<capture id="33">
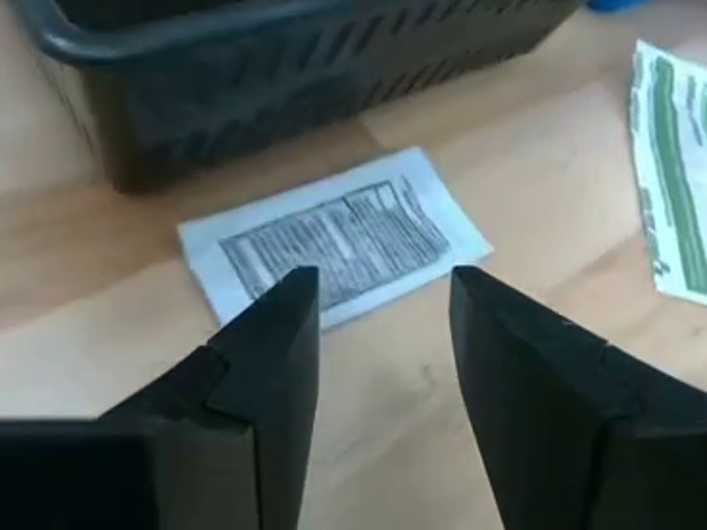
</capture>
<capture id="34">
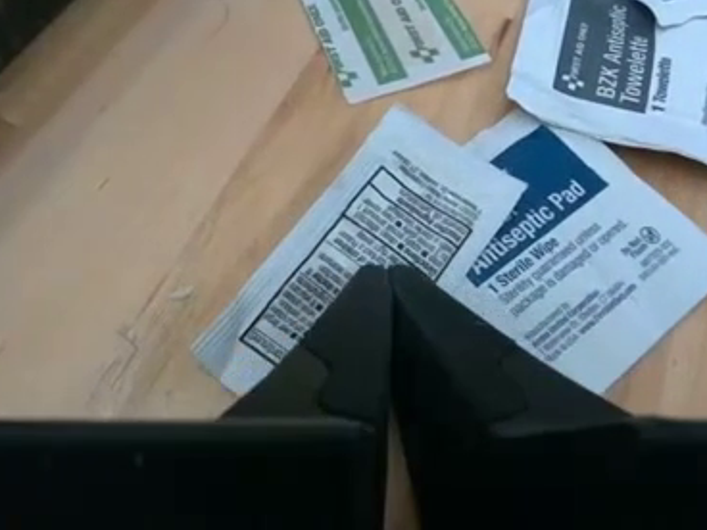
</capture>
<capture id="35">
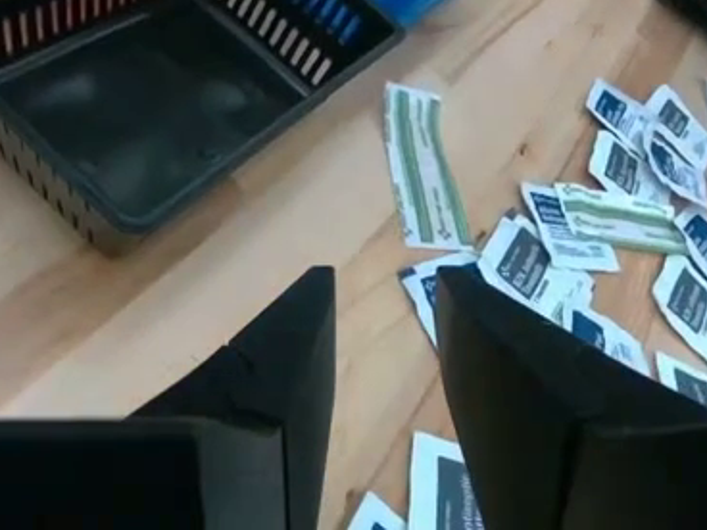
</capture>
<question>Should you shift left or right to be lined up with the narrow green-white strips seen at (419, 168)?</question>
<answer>Right.</answer>
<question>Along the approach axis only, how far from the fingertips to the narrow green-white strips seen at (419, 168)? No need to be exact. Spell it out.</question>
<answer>Nineteen centimetres.</answer>
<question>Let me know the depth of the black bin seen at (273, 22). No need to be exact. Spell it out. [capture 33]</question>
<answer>Nine centimetres.</answer>
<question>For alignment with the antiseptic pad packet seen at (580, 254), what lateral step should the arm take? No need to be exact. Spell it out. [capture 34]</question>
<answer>Four centimetres to the right.</answer>
